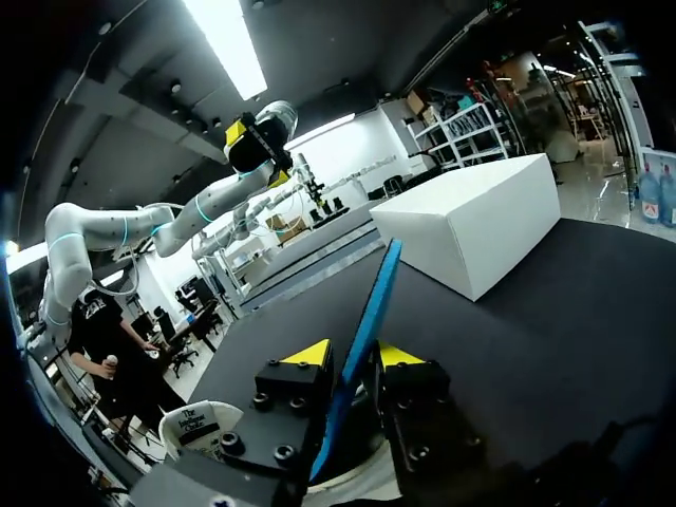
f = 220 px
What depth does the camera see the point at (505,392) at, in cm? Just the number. 14.9
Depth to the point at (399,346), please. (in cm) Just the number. 29.5
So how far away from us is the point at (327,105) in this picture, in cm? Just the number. 399.0
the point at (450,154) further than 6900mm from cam no
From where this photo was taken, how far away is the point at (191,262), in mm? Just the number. 4181
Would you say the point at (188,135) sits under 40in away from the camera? no
